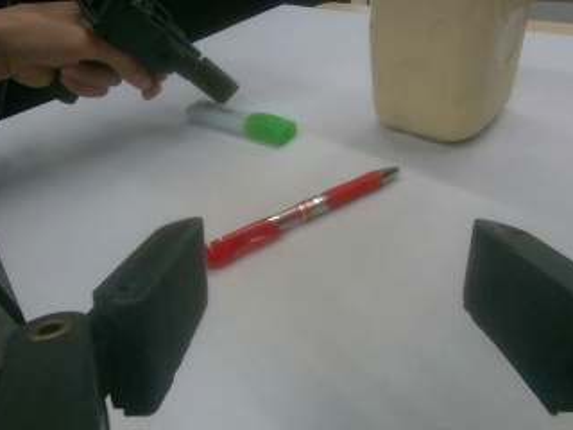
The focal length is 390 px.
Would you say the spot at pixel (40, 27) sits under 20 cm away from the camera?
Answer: No.
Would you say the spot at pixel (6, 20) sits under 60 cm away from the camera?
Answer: Yes.
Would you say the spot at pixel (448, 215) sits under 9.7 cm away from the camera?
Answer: No.
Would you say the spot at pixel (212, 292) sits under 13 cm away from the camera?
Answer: No.
